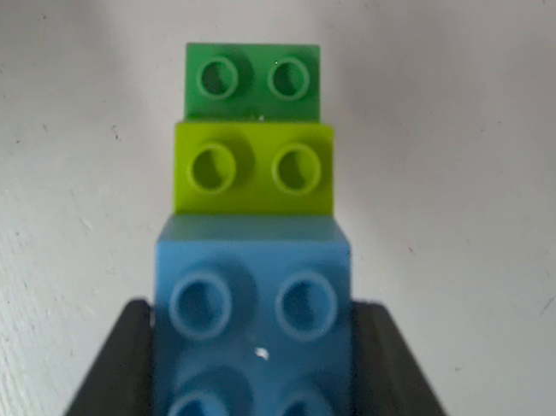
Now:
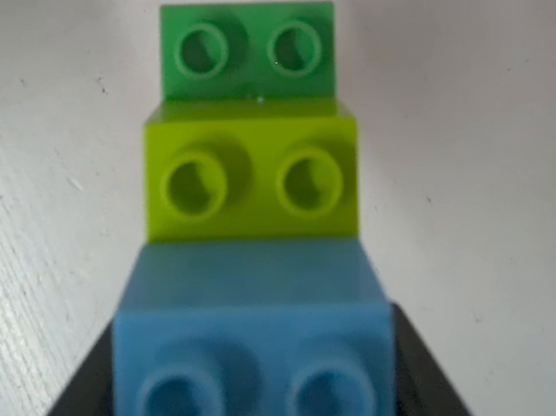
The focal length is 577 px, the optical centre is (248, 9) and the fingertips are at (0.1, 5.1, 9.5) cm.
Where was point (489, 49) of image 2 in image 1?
[466, 111]
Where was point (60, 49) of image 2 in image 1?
[79, 98]
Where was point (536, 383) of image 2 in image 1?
out of view
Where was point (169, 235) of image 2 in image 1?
[191, 207]
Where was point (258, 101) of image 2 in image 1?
[260, 118]
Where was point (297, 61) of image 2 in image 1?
[290, 89]
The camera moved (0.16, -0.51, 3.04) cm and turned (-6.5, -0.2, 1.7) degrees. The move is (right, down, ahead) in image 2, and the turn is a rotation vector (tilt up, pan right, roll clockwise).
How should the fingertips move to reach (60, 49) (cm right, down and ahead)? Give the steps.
Match in image 1: (79, 98)
Lens distortion: small
Without the rotation = (79, 98) rotated by (6.5, 0.2, -1.7) degrees = (85, 37)
Shift in x = 85 - 60 = 25 px
Pixels from centre = 85 - 248 = -163 px
Depth = (focal length * move right - pixels from centre * move ahead) / shift = (577 * 0.16 - (-163) * 3.04) / 25 = (92.32 - (-495.52)) / 25 = 587.84 / 25 = 23.5 cm
Right of the camera = (x - centre x) * depth / focal length = (60 - 248) * 23.5 / 577 = -7.7 cm
Down from the camera = (y - centre y) * depth / focal length = (49 - 9) * 23.5 / 577 = 1.6 cm
Offset = (right, down, depth) - fingertips = (-7.7, 1.6, 23.5) - (0.1, 5.1, 9.5) = (-7.8, -3.5, 14.0) cm
Would closing now pinch that exact spot? no
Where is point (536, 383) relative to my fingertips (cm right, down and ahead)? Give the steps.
Match in image 1: out of view, so can't triangulate
Estimated depth: about 24.3 cm
Right of the camera: about 12.1 cm
Down from the camera: about 14.8 cm
Offset = (right, down, depth) - fingertips = (12.1, 14.8, 24.3) - (0.1, 5.1, 9.5) = (12.0, 9.7, 14.8) cm
Would closing now pinch that exact spot? no
